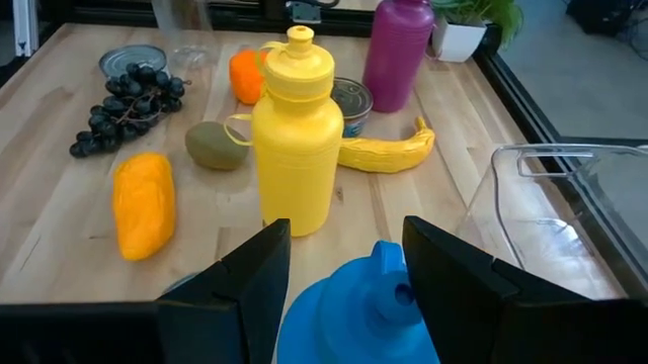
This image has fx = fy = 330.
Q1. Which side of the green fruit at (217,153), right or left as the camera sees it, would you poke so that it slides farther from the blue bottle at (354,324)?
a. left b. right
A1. b

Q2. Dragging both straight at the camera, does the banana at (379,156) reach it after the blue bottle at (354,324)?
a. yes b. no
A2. a

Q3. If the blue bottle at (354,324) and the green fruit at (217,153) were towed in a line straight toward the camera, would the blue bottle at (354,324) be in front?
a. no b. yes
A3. b

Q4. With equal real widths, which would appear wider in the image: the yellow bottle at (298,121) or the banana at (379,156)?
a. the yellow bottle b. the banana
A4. a

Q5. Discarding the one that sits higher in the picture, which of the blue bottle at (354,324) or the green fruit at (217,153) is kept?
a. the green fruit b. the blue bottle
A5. b

